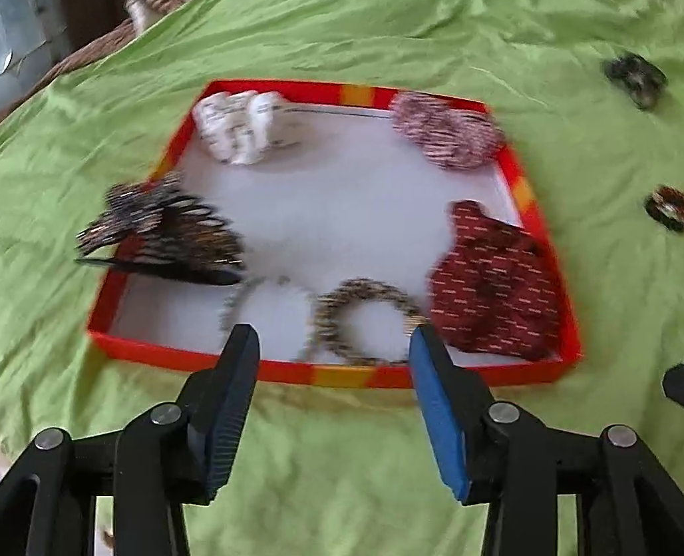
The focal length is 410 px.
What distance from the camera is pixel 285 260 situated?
25.0 centimetres

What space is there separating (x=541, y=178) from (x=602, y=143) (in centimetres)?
12.8

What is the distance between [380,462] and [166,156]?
244 mm

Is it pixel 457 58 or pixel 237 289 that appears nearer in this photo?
pixel 237 289

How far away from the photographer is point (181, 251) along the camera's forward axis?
0.657ft

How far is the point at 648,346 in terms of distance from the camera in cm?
21.7

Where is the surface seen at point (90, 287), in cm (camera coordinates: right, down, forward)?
(-16.1, 1.1, 22.9)

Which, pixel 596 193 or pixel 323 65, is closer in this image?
pixel 596 193

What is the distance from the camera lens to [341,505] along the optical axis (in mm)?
169

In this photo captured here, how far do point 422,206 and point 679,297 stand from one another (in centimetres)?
22.8

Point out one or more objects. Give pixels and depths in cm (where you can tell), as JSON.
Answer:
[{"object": "checked scrunchie", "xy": [446, 127], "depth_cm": 30.5}, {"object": "red-rimmed white tray", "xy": [340, 373], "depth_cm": 19.1}, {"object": "white scrunchie", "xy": [237, 127], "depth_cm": 27.6}, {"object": "dark red dotted scrunchie", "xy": [500, 280], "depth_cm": 21.4}, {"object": "bead bracelet", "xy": [247, 300]}, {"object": "leopard bracelet", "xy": [366, 323]}]

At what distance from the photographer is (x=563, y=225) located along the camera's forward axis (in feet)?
0.946

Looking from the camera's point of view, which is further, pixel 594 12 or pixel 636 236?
pixel 594 12

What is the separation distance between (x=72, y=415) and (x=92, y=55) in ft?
1.899

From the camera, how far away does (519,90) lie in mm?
416

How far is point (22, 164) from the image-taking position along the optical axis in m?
0.298

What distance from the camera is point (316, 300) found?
9.13 inches

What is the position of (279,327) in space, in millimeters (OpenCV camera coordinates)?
(-34, 28, 222)
